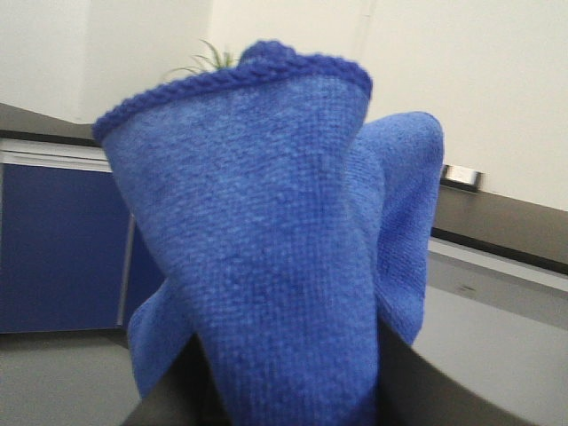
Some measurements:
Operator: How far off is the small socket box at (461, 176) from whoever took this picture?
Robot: 1.738 m.
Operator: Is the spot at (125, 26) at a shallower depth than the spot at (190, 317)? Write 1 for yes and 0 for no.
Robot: 0
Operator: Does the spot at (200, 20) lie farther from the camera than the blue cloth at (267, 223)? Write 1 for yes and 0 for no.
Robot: 1
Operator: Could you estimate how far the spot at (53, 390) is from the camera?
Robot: 1.313 m.
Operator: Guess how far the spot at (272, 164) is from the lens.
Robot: 0.082 m.
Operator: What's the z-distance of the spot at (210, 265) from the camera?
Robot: 0.080 m.
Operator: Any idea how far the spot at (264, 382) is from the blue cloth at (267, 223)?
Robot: 0.028 m.
